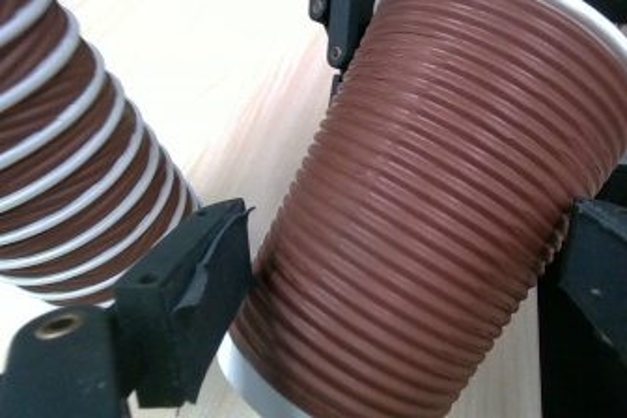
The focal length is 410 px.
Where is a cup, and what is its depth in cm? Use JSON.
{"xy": [437, 202], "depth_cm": 7.9}
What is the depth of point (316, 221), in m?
0.088
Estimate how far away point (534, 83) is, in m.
0.077
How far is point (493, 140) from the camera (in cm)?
7.8
